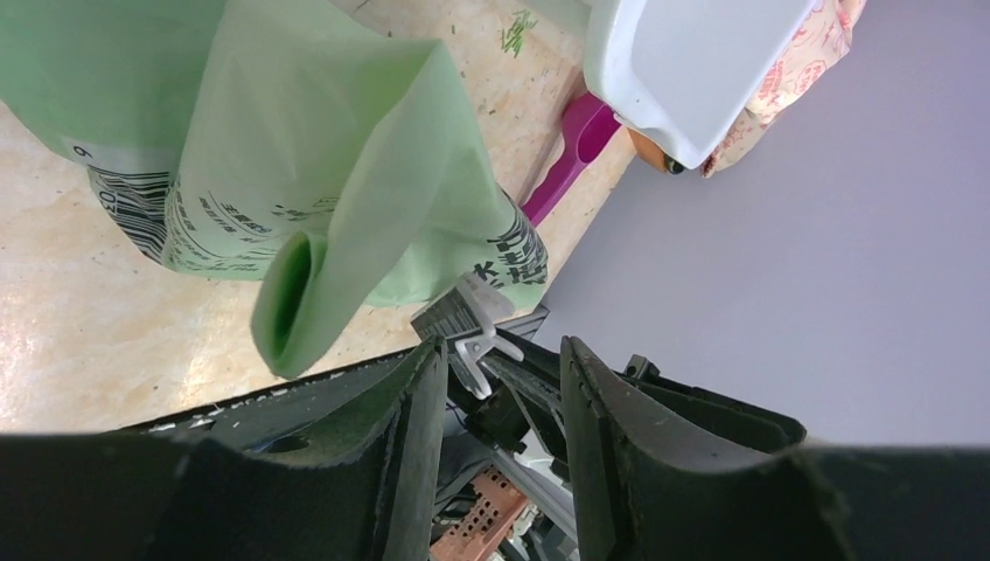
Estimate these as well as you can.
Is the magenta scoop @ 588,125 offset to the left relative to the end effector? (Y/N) N
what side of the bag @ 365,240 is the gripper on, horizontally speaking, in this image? right
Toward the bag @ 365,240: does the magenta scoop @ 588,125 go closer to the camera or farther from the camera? closer
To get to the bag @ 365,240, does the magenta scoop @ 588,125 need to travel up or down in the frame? down
